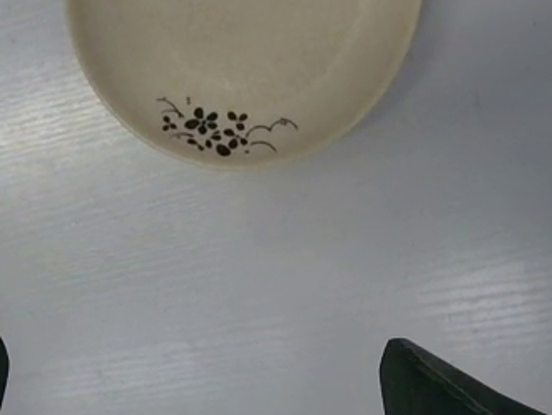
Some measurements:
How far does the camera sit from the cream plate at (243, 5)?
The range from the camera to the cream plate at (243, 5) is 0.307 metres.

